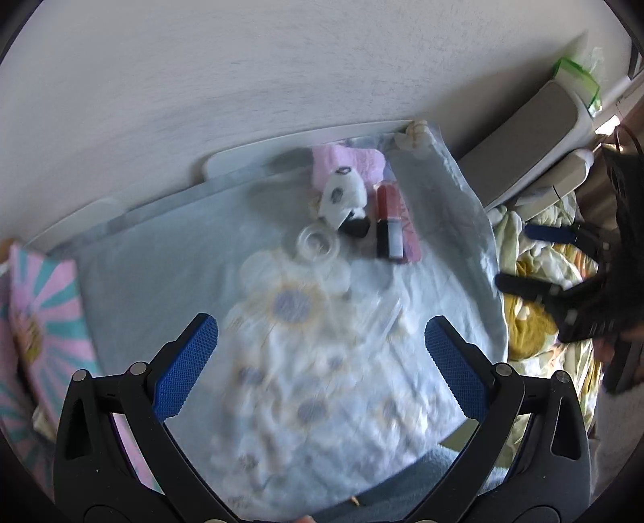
the spot at pixel (x=350, y=142) depth estimate: 28.6 centimeters.
further back: the spot at pixel (x=419, y=202) or the spot at pixel (x=426, y=369): The spot at pixel (x=419, y=202).
spatial distance the spot at pixel (x=419, y=202) to the spot at pixel (x=426, y=369): 20.1 centimeters.
d(the spot at pixel (x=481, y=336), the spot at pixel (x=209, y=385)): 32.4 centimeters.
